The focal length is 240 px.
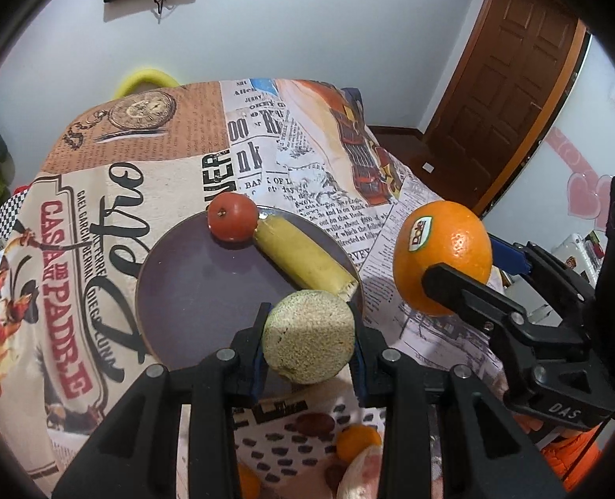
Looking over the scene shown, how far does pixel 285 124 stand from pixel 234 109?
10.2 centimetres

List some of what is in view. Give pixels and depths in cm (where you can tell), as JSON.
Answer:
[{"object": "red tomato", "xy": [232, 216], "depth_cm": 20.6}, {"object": "dark purple plate", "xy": [191, 293], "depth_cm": 18.9}, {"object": "printed newspaper-pattern cloth", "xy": [112, 183], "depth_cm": 23.7}, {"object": "wooden door", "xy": [505, 93]}]

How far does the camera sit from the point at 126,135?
26.6 centimetres

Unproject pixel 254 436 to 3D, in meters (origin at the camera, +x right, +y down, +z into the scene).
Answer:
(-0.040, 0.139, 0.136)

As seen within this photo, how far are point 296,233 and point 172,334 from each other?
136 millimetres

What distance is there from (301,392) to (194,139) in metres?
0.363

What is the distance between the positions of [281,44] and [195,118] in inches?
38.09

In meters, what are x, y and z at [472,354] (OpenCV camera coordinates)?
(0.183, 0.117, 0.205)

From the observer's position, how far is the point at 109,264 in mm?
185

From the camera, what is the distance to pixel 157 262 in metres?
0.186

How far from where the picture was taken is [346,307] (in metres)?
0.098

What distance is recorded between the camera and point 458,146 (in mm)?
1588

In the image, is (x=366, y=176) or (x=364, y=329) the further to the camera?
(x=366, y=176)

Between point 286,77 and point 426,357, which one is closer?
point 426,357

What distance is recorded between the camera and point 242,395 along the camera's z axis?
0.064m

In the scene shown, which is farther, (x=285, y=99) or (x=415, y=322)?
(x=285, y=99)

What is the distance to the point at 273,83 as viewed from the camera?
0.401 metres

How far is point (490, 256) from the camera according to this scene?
0.101 meters
